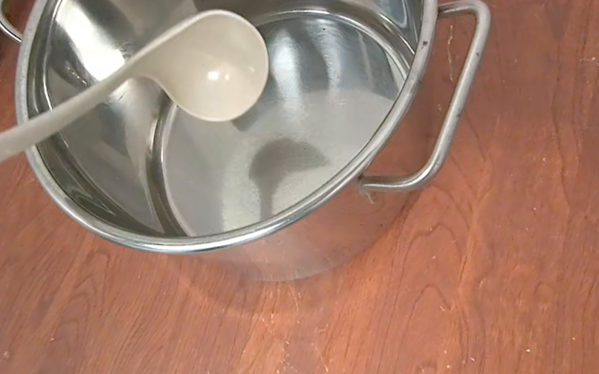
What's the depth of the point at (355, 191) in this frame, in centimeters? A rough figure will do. 26 centimeters.
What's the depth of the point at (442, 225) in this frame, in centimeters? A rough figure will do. 39 centimeters.
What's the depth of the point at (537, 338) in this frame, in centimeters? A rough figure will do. 35 centimeters.
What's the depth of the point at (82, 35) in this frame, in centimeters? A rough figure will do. 38 centimeters.
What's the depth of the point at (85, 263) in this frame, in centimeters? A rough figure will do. 45 centimeters.
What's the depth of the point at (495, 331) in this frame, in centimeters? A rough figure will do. 36 centimeters.
